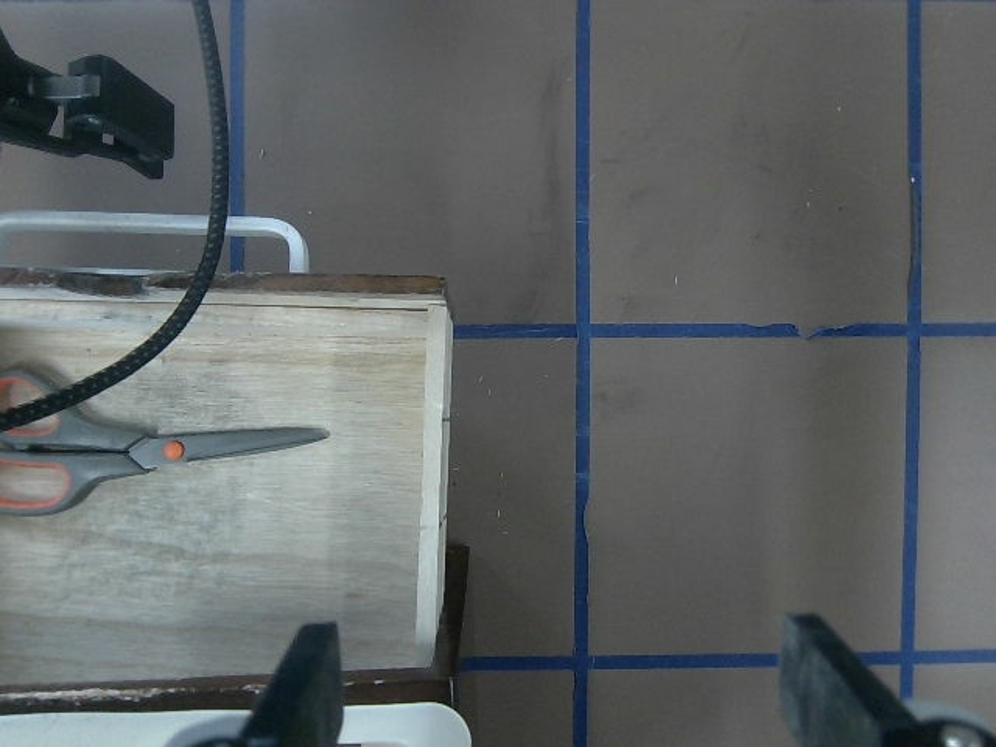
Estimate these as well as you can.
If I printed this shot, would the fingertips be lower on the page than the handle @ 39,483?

Yes.

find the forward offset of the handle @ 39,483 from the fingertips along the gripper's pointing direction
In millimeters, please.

Projected onto the approach axis, the distance from the fingertips to the handle @ 39,483 comes to 224 mm.

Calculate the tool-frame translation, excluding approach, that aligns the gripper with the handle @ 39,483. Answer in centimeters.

The in-plane displacement from the gripper axis to the handle @ 39,483 amounts to 26.3 cm left and 2.4 cm down.

